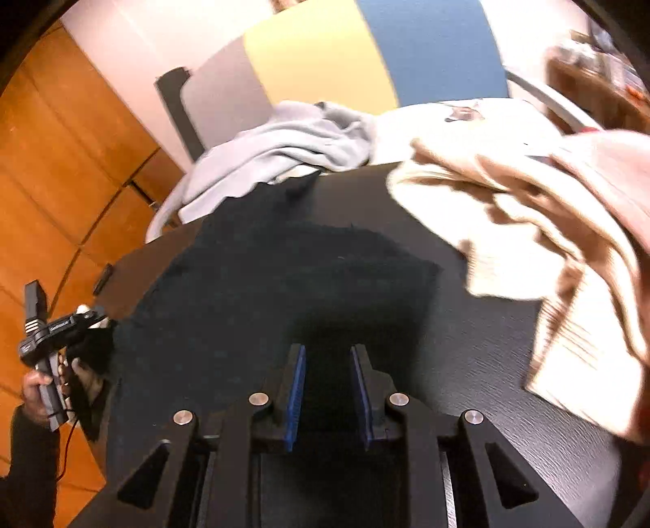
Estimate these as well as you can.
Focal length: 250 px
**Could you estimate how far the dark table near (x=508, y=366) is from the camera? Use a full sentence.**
Looking through the camera, the dark table near (x=508, y=366) is about 11.4 centimetres away.

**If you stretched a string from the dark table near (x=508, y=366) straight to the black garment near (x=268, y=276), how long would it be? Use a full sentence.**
Measured point to point, the dark table near (x=508, y=366) and the black garment near (x=268, y=276) are 20.3 centimetres apart.

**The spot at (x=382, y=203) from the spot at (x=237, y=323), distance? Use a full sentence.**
The estimated distance from the spot at (x=237, y=323) to the spot at (x=382, y=203) is 17.6 centimetres.

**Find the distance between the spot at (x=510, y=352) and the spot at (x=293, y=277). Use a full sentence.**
Between the spot at (x=510, y=352) and the spot at (x=293, y=277), the distance is 17.4 centimetres.

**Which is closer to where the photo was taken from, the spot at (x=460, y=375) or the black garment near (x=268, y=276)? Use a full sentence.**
Between the spot at (x=460, y=375) and the black garment near (x=268, y=276), the one more in the foreground is the spot at (x=460, y=375).

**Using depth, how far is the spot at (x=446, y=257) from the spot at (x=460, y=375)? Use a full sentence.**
Measured point to point, the spot at (x=446, y=257) and the spot at (x=460, y=375) are 8.7 centimetres apart.

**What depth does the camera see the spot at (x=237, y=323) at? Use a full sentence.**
The camera sees the spot at (x=237, y=323) at a depth of 21.2 centimetres.

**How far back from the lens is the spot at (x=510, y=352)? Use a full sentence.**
Looking through the camera, the spot at (x=510, y=352) is about 11.7 centimetres away.

